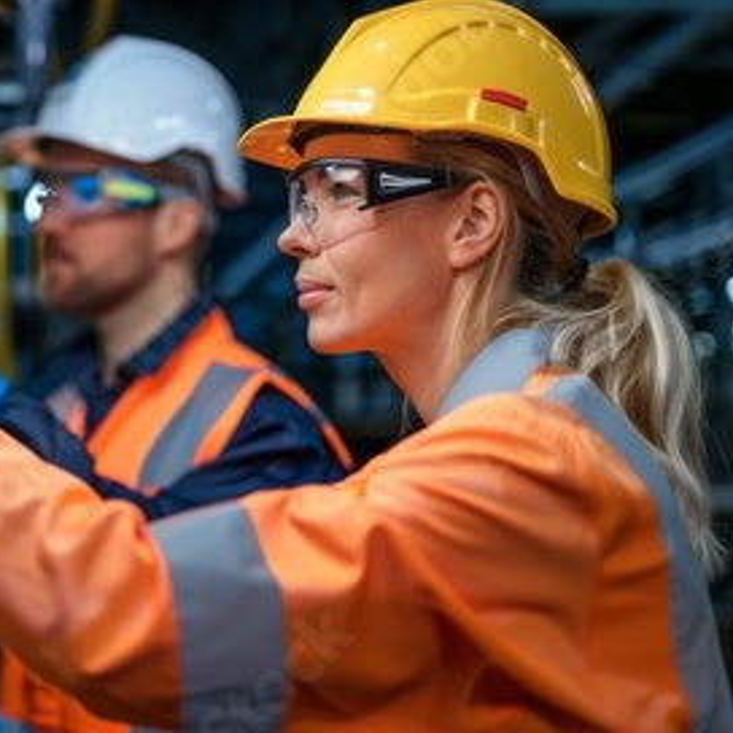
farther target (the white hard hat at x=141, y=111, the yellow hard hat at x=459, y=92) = The white hard hat.
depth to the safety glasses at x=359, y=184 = 1.7 m.
